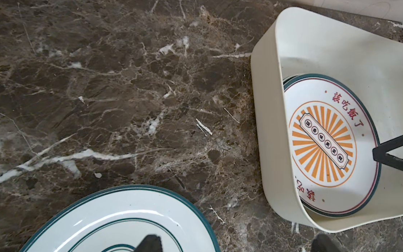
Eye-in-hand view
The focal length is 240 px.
Operator: Which is nearer to the camera, would you say: the spot at (x=149, y=243) or the spot at (x=375, y=170)?
Robot: the spot at (x=149, y=243)
Operator: Depth-wise, which is further back, the spot at (x=324, y=70) or the spot at (x=138, y=45)?
Robot: the spot at (x=324, y=70)
Operator: Give me the depth of the spot at (x=273, y=246).
Robot: ~11.8 inches
Operator: The spot at (x=319, y=242) closer than 8 inches to the lens? Answer yes or no.
Robot: yes
Operator: Give me the direct distance from the spot at (x=335, y=151) to the spot at (x=319, y=242).
Robot: ~11.1 inches
Operator: Camera distance of the spot at (x=335, y=151)?
Robot: ~12.7 inches
